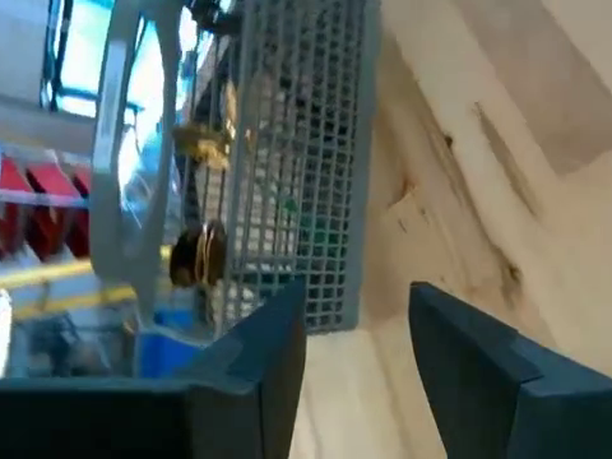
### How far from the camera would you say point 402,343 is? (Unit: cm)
The range from the camera to point 402,343 is 32.3 centimeters.

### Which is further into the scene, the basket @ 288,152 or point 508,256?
Comparing how far the basket @ 288,152 and point 508,256 are from the camera, the farther is the basket @ 288,152.

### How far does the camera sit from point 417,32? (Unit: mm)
In this image, the depth of point 417,32 is roughly 338 millimeters.

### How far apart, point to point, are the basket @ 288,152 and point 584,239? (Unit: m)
As the crow flies, the basket @ 288,152 to point 584,239 is 0.206 meters.

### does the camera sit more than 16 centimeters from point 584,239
Yes

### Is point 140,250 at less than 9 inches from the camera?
No

